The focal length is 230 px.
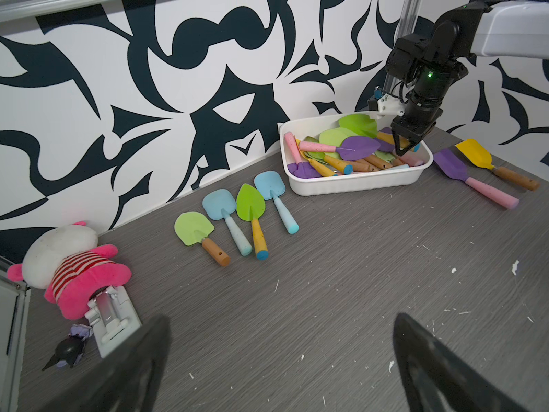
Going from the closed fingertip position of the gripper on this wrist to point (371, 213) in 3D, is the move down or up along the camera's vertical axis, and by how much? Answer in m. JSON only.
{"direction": "up", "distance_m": 0.033}

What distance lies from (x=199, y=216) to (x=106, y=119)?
26.1cm

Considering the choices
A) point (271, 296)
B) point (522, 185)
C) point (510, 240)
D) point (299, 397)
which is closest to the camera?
point (299, 397)

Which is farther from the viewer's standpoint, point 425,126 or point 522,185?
point 522,185

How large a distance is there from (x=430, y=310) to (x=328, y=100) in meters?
0.610

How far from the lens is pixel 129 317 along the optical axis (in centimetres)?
41.7

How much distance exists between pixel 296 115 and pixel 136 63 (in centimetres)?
43.3

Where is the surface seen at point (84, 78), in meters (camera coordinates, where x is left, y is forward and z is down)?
(0.334, 0.400, -0.210)

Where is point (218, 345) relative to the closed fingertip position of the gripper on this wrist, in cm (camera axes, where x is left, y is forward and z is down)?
(9.5, 29.7, 17.1)

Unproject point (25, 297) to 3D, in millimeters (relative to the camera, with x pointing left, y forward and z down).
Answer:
(510, 483, 176)

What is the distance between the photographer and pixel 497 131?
2.127 feet

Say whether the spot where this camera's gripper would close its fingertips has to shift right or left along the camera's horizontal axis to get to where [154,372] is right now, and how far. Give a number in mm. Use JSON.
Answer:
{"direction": "left", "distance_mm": 46}

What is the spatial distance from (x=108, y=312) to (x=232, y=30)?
1.870 feet

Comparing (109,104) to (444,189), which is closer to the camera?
(109,104)

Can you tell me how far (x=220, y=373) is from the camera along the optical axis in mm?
370

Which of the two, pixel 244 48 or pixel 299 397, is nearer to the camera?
pixel 299 397

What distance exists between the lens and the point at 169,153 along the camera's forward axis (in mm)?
562

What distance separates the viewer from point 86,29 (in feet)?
1.197

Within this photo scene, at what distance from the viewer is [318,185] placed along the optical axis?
0.537m

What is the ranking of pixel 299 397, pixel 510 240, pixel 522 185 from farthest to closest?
pixel 522 185
pixel 510 240
pixel 299 397

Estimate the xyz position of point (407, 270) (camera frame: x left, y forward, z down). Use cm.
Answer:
(-25.7, 44.6, 11.5)

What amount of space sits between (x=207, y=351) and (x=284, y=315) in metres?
0.137

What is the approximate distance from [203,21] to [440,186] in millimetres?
636

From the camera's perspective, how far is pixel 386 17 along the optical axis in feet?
2.235

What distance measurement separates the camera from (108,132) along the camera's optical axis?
469 mm

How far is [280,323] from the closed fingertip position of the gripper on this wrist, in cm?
34.2

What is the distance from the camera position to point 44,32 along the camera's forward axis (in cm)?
34.3
